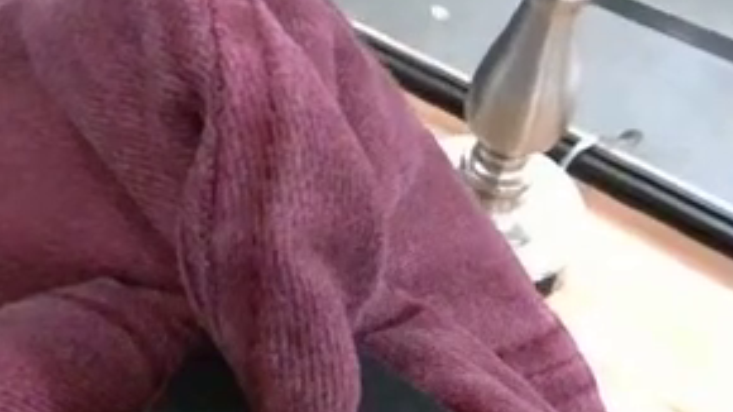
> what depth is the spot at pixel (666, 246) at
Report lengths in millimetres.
616 mm
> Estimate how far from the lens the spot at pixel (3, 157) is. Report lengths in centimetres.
11.0 cm
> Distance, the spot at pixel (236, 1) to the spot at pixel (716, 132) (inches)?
78.9 in
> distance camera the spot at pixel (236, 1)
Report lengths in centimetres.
10.4 cm
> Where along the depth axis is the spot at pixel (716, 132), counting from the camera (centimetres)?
195.4 cm
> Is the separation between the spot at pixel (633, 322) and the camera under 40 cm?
no
